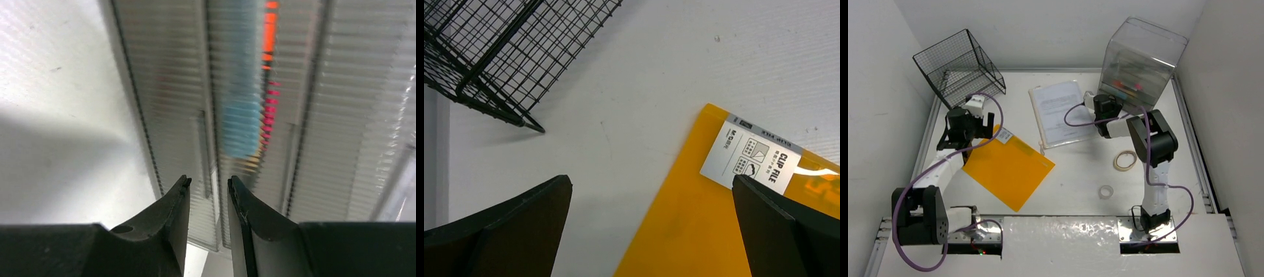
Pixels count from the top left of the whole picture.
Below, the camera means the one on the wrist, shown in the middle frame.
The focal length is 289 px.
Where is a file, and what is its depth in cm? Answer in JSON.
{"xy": [719, 248], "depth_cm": 24.8}
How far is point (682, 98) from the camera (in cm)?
27.9
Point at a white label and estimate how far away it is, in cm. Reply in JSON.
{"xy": [752, 161], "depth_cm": 24.3}
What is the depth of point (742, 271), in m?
0.242
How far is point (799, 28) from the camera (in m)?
0.273
